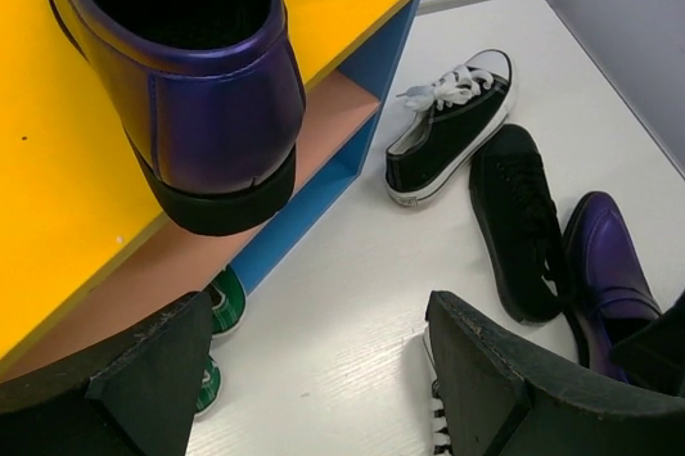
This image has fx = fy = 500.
- From what you can see on screen, is the glossy purple loafer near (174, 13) up or down from the all-black shoe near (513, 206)?
[1] up [2] down
- 1
- Does the glossy purple loafer appear to the left or to the right of the yellow board near (40, 202) in the frame?
[1] left [2] right
- 2
- For the yellow board near (40, 202) to end up at the all-black shoe, does it shift right or left?
[1] right [2] left
- 1
- The yellow board near (40, 202) is the target. Does the all-black shoe need to go farther from the camera or closer to it to reach it? Pick one.
[1] farther [2] closer
- 2
- Relative to the glossy purple loafer, is the all-black shoe closer to or farther from the camera?
[1] farther [2] closer
- 1
- Is the all-black shoe too wide to fit between gripper fingers that open to 0.1 m?
[1] No [2] Yes
- 1
- Compared to the yellow board near (40, 202), which way vertically is the glossy purple loafer in the image, down or up?
[1] down [2] up
- 2
